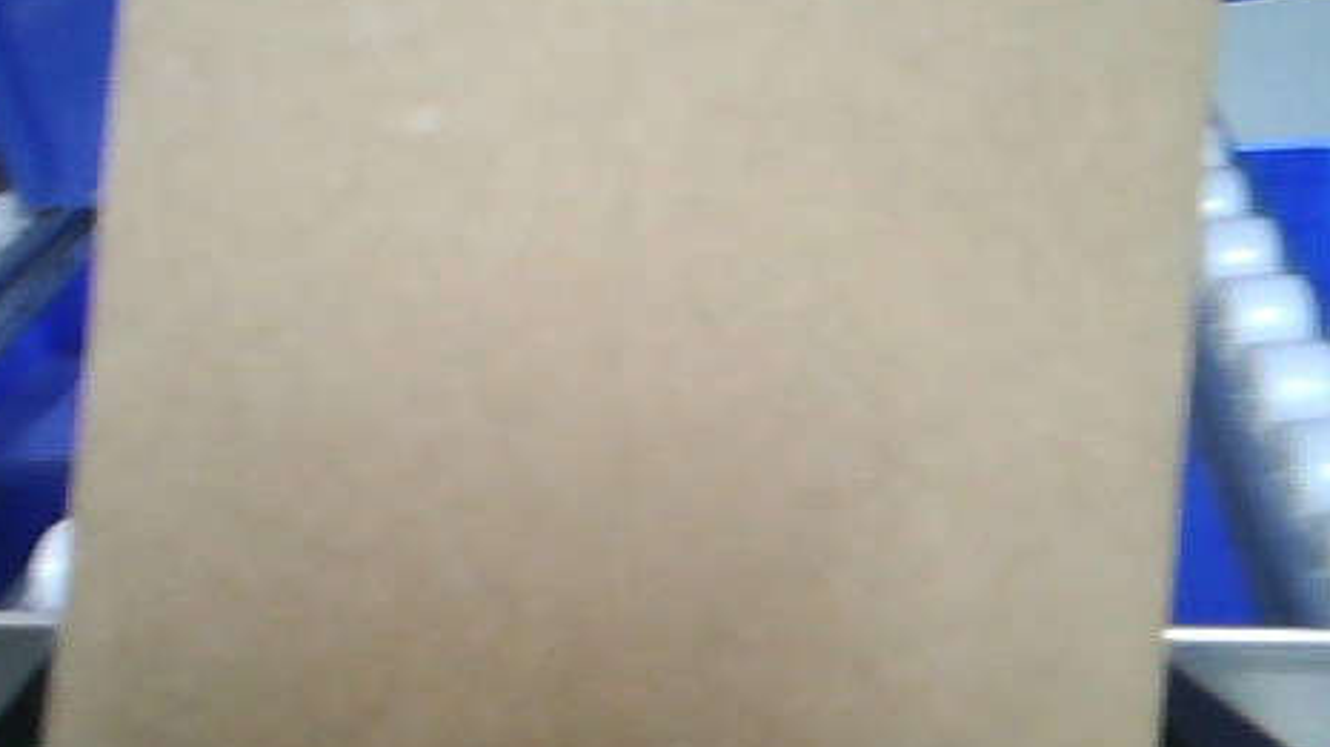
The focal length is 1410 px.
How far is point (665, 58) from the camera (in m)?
0.078
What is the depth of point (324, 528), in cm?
7.9
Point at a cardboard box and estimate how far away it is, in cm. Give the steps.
Location: (642, 382)
Endpoints: (92, 303), (1186, 395)
Apparent span = sqrt((1186 - 92)**2 + (395 - 303)**2) = 1098 px
Physical span ~ 6.1 cm
Distance from the camera = focal length * physical span / apparent span = 1410 * 6.1 / 1098 = 7.8 cm
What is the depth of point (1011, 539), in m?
0.078
